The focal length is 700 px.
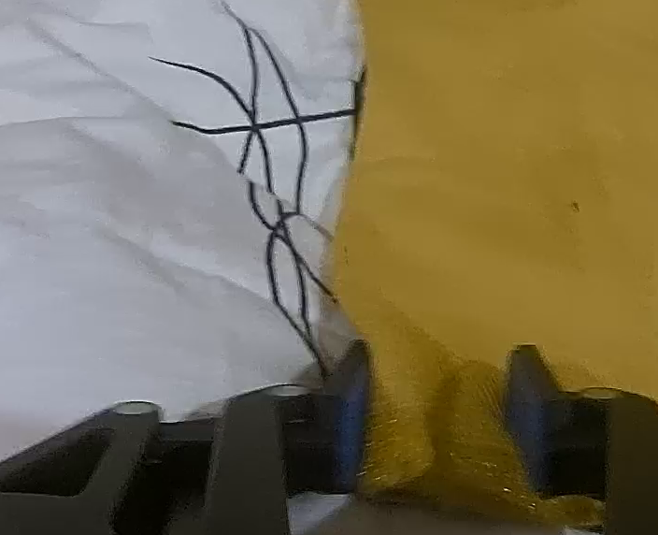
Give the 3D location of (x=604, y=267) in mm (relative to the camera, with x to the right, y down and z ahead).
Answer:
(84, 1, 201)

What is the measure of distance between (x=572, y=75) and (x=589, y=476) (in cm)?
19.6

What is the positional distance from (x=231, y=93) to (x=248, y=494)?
0.19m

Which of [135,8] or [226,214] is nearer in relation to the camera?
[226,214]

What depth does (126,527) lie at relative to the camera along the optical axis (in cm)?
7.8

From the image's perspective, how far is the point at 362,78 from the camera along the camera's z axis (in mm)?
249

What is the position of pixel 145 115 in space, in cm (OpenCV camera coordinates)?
(-6.2, -4.9, 22.4)

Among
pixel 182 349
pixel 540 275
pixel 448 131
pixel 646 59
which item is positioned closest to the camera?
pixel 182 349

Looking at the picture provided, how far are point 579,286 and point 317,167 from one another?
9.2 centimetres

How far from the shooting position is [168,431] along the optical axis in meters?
0.10

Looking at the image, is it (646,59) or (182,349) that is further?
(646,59)

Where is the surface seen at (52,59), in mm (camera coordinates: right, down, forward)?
(-104, -73, 235)

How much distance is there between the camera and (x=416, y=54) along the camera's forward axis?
0.25m

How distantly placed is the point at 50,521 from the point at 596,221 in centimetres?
18.9

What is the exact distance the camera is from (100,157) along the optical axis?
0.19 m

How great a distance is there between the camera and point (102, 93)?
8.97 inches

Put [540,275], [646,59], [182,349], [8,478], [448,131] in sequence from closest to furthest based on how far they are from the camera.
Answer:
[8,478]
[182,349]
[540,275]
[448,131]
[646,59]

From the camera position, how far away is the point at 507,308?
18.8 cm

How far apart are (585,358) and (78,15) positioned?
0.24 metres

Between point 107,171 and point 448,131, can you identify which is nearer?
point 107,171

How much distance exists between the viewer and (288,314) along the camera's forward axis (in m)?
0.15

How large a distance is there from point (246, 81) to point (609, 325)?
0.15m

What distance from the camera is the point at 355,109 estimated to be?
0.24 meters
